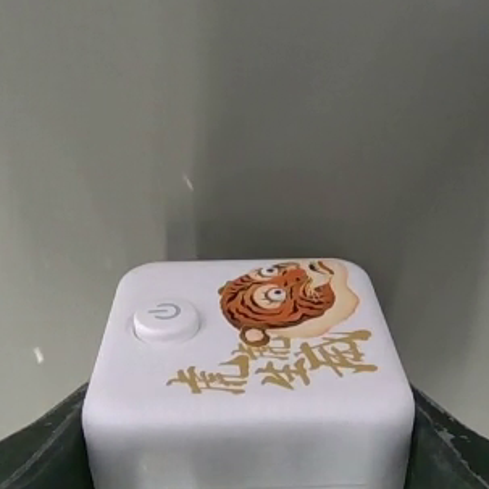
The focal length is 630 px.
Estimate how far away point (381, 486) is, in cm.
10.8
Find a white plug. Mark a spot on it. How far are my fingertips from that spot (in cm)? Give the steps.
Where the fingertips would meet: at (255, 386), depth ≈ 14.9 cm
White plug: at (250, 404), depth ≈ 10.3 cm
Forward = object depth - fingertip depth = 10.3 - 14.9 = -4.6 cm
Right of the fingertips ≈ 0.0 cm
Down from the fingertips ≈ -0.3 cm
Total distance = √(forward² + right² + down²) = √((-4.6)² + 0.0² + (-0.3)²) = 4.6 cm
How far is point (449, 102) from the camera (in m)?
0.12
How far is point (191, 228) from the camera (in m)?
0.15
